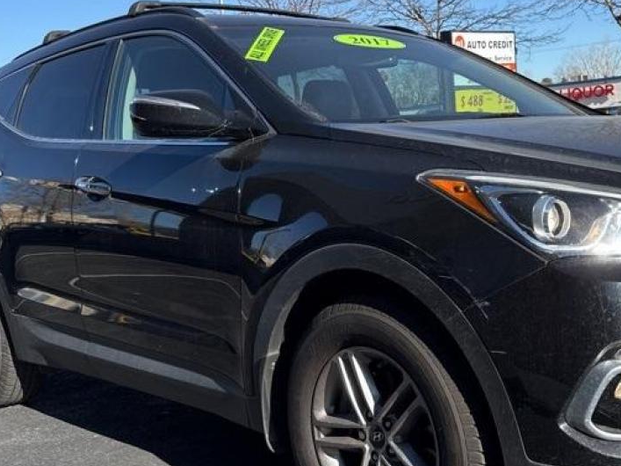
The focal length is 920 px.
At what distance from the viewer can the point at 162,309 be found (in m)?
3.53

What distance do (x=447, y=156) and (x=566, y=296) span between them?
0.57 metres

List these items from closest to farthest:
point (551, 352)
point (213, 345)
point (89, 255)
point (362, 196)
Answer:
point (551, 352), point (362, 196), point (213, 345), point (89, 255)

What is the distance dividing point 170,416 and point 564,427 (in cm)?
284

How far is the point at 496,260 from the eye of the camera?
7.77ft

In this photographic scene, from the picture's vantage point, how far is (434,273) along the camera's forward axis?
2484mm

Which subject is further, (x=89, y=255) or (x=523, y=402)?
(x=89, y=255)

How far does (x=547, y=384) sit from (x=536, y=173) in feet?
1.85

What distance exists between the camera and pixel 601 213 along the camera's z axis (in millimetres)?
2306

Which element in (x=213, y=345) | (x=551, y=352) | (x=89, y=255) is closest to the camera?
(x=551, y=352)

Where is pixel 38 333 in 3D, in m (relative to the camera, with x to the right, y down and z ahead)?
(-1.24, 0.46, 4.41)

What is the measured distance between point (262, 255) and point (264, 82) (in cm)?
66

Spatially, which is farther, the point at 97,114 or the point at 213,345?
the point at 97,114

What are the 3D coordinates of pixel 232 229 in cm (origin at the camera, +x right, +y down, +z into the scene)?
(-26, -1, 313)

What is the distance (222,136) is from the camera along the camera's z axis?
330cm

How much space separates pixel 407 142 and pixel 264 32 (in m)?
1.20

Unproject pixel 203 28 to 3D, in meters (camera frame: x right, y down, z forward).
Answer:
(-0.41, -0.79, 3.60)

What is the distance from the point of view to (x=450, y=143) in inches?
104

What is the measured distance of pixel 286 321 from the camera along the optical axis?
299 centimetres

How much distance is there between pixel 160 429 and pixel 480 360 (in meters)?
2.50

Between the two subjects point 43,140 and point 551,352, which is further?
point 43,140

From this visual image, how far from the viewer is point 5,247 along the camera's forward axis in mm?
4611

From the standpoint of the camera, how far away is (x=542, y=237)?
91.4 inches
